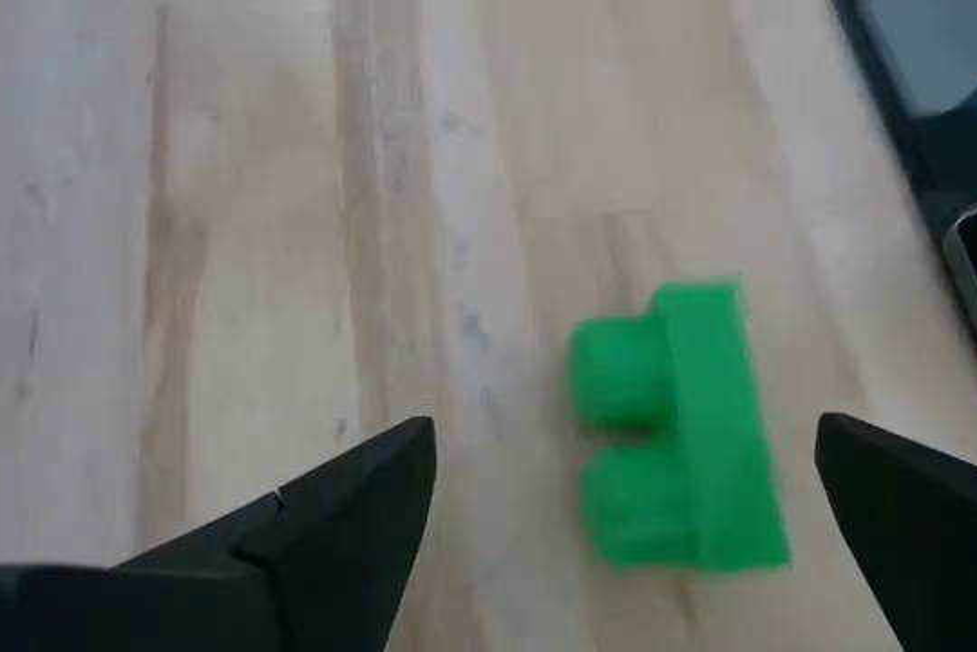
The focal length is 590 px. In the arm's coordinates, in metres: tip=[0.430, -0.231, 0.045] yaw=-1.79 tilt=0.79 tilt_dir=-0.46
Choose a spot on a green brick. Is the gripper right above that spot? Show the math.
Green brick: at (682, 431)
Going straight down, the gripper lands at: (595, 455)
Gap right in the picture ~ 0.017 m
Gap up in the picture ~ 0.004 m
Picture right, in the arm's axes = (cos(yaw), sin(yaw)) = (cos(-1.79), sin(-1.79)) = (-0.217, -0.976)
Picture up, in the arm's axes = (-sin(yaw), cos(yaw)) = (0.976, -0.217)
Move = gap right * picture right + gap up * picture up = 0.017 * (-0.217, -0.976) + 0.004 * (0.976, -0.217) = (0.000, -0.017) m
Target = tip + move = (0.430, -0.231) + (0.000, -0.017) = (0.430, -0.248) m
Length of the move = sqrt(0.000**2 + (-0.017)**2) = 0.017 m
Lined up (within 0.02 m)? 0.017 < 0.02, so yes
